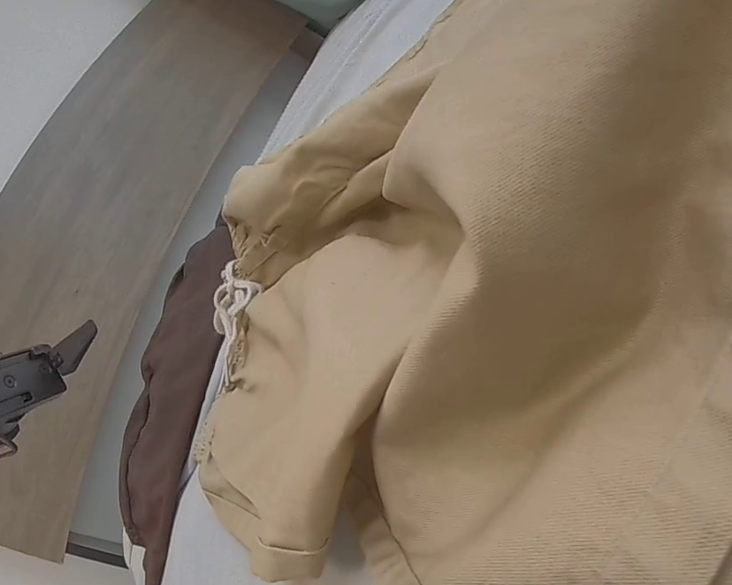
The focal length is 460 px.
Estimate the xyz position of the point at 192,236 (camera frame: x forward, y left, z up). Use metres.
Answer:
(1.052, 0.393, 0.132)

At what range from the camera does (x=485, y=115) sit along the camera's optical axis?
10.3cm

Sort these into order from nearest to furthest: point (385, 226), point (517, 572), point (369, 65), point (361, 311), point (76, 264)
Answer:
point (517, 572) → point (361, 311) → point (385, 226) → point (369, 65) → point (76, 264)

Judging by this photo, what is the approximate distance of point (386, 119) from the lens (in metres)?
0.193

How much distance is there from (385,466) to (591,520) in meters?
0.064

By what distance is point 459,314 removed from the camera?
10.1 cm

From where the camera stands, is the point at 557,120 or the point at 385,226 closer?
the point at 557,120

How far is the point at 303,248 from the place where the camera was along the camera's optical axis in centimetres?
30.7

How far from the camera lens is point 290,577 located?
145mm

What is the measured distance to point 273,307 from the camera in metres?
0.308

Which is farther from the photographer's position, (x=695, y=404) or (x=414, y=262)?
(x=414, y=262)

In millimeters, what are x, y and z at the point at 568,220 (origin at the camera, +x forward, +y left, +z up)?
(90, -41, 16)

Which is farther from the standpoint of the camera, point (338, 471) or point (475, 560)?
point (338, 471)

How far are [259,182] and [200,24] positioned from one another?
116.6 centimetres

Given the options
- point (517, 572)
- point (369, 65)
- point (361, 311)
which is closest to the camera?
point (517, 572)

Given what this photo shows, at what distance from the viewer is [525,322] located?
0.098 m

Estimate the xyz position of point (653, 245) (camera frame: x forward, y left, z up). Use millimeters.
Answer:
(90, -63, 13)

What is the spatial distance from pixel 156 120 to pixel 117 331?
1.641 feet

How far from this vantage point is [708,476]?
6.2 cm

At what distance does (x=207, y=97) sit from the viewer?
1.151 m

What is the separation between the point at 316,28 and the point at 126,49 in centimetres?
53.0

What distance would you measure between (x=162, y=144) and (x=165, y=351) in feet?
2.362

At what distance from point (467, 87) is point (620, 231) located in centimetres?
5.4
